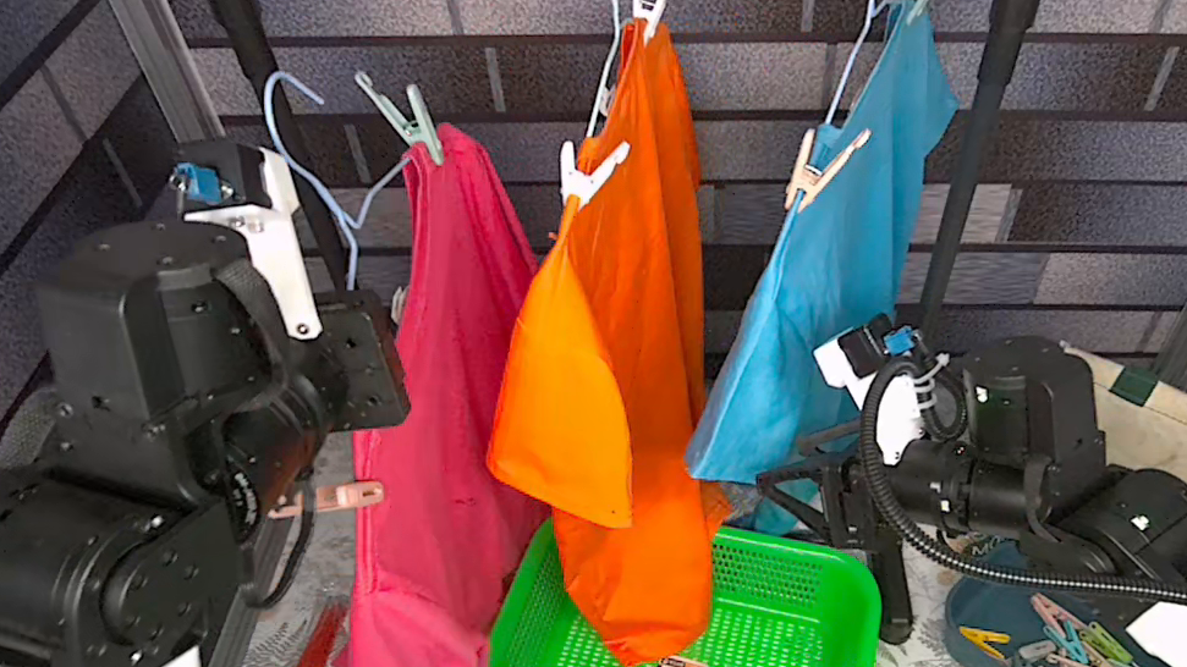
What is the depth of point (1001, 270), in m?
1.142
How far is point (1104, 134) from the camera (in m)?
0.997
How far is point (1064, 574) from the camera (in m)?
0.495
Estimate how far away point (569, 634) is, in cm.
98.7
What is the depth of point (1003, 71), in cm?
67.7
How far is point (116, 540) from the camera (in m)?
0.294
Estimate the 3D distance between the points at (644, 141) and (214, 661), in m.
0.773
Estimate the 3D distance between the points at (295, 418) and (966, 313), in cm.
98.5
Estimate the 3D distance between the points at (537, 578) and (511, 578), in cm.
2.8
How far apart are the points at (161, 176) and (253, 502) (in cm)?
75.3
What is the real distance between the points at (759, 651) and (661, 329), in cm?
37.6
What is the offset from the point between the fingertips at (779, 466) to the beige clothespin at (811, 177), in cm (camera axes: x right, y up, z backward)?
1.5, 19.6, 6.7
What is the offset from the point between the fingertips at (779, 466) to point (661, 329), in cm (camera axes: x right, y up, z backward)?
-9.5, 12.7, -15.3
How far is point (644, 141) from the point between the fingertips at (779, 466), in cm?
29.5
